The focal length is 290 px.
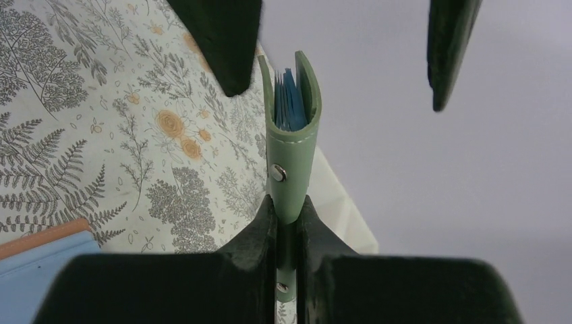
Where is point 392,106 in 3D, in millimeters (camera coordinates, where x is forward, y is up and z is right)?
(605, 123, 216)

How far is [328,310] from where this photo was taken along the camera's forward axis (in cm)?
3.1

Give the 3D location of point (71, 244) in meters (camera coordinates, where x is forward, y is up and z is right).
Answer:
(0.234, -0.064, -0.176)

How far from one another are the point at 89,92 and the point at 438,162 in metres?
0.596

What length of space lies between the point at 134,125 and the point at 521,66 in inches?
24.10

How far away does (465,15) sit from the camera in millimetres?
63

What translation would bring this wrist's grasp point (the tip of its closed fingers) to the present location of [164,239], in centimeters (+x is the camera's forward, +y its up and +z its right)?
(16.0, -6.1, -13.2)

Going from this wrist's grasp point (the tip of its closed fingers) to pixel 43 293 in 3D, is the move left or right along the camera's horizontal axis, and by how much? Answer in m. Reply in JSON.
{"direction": "left", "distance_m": 0.177}

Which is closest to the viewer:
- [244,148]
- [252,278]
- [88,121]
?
[252,278]

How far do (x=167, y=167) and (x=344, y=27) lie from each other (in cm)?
46.7

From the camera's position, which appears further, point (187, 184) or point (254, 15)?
point (187, 184)

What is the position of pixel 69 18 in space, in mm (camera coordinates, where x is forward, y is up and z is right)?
(319, 162, -243)

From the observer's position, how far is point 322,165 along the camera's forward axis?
533 millimetres

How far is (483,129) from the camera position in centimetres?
54.5

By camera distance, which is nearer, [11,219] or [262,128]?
[11,219]

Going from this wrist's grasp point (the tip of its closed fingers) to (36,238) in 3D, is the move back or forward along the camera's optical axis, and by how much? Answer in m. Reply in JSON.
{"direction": "forward", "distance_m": 0.073}

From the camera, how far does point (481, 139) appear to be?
21.65 inches

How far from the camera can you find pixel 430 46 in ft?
0.225

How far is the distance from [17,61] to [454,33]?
351 millimetres

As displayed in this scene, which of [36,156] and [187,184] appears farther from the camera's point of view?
[187,184]

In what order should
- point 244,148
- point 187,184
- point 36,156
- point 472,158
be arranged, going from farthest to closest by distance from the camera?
point 472,158 > point 244,148 > point 187,184 > point 36,156

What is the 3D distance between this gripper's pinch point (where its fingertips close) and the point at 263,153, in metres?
0.380

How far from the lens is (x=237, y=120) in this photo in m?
0.498

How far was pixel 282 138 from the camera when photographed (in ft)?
0.282

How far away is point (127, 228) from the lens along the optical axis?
0.283 meters

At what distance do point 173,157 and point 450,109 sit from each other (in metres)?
0.507

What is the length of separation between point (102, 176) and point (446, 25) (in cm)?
31.2
